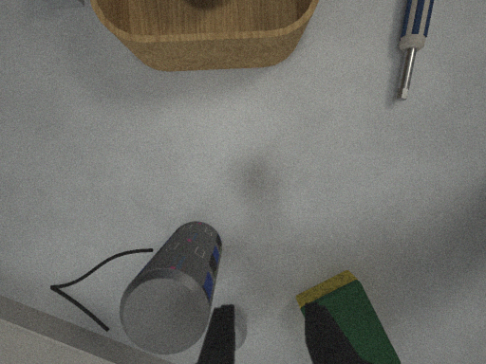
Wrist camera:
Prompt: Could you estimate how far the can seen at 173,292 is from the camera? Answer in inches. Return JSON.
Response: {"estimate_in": 6.6}

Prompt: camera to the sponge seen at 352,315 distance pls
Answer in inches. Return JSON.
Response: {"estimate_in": 10.9}

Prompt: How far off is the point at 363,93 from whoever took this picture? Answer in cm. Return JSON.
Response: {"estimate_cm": 29.0}

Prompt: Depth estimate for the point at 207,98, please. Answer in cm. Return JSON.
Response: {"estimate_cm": 28.9}

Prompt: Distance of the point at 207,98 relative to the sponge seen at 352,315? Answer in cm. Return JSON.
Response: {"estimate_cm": 25.2}

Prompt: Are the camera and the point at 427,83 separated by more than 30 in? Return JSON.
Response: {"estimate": false}

